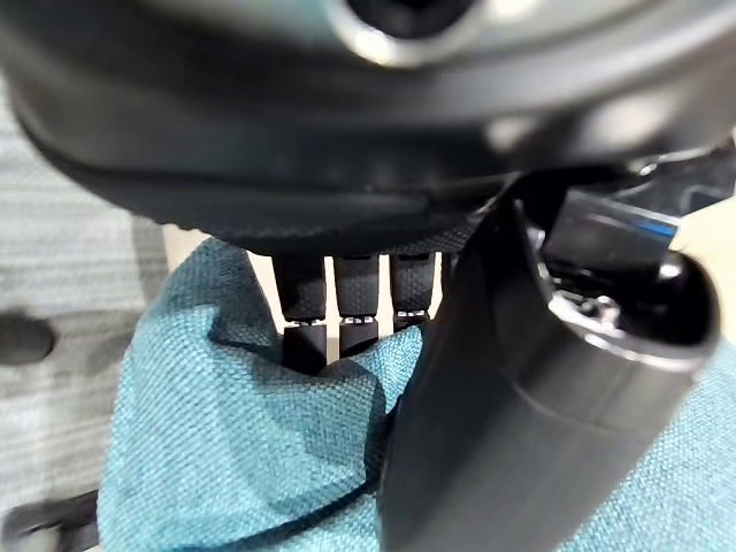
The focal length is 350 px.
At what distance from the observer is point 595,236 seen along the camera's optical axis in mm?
56

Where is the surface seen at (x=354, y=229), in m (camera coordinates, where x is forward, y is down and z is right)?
(0.075, -0.013, -0.006)

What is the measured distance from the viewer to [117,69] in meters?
0.045

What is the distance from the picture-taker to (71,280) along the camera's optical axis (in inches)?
20.60

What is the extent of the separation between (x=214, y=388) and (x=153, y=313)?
0.024 metres

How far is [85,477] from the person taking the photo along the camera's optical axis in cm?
55.0

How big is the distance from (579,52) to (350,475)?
8.6cm

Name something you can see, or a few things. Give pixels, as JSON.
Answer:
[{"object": "blue cloth", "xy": [231, 450]}]

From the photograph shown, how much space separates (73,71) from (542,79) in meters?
0.062

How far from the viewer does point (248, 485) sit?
74 millimetres

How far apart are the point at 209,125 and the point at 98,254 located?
642 mm

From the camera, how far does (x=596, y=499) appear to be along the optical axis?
63 millimetres

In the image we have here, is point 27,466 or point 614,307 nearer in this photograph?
point 614,307

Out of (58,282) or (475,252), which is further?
(58,282)

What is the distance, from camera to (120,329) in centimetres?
56.4

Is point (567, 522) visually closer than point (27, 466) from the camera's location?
Yes

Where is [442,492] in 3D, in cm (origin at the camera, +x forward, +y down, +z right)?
(7.0, 4.1, 1.1)

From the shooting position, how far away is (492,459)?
60mm
